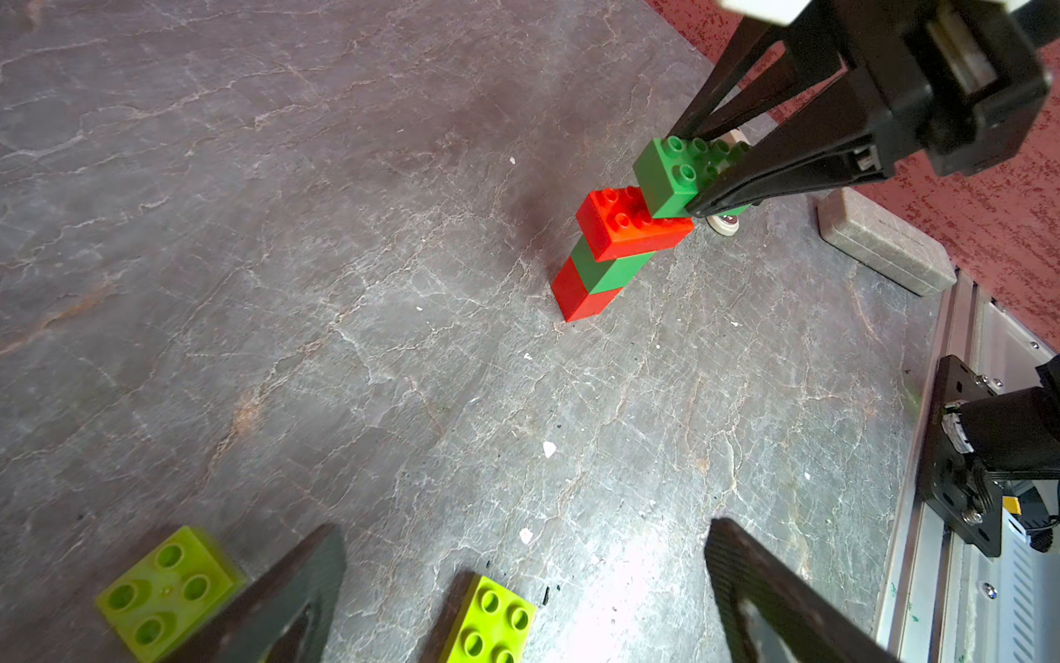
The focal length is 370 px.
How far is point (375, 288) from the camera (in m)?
0.247
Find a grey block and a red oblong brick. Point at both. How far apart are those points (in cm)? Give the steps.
Grey block: pixel (881, 247), depth ~ 43.5 cm
Red oblong brick: pixel (627, 227), depth ~ 19.9 cm
Difference across the image ~ 36.6 cm
Depth difference = 43.5 - 19.9 = 23.6 cm
Straight-line distance = sqrt(difference across the image**2 + depth difference**2) = sqrt(36.6**2 + 23.6**2) = 43.5 cm
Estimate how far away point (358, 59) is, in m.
0.335
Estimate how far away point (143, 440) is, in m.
0.177
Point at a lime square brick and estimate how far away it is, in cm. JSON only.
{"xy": [167, 587], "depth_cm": 14.4}
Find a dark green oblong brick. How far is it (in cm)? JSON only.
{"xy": [669, 172], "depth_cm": 18.1}
